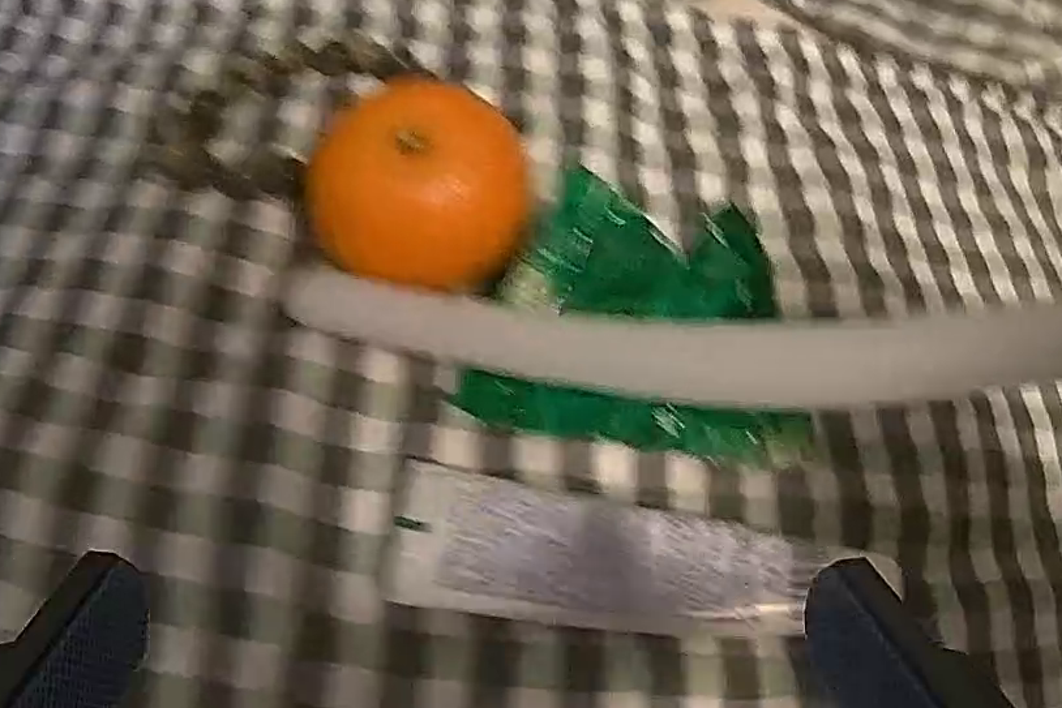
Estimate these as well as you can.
> Would rotating the camera to the left push the white tube further from the centre of view?
No.
> The white tube would vanish from the frame earliest under a pan in which direction, right or left?
Right.
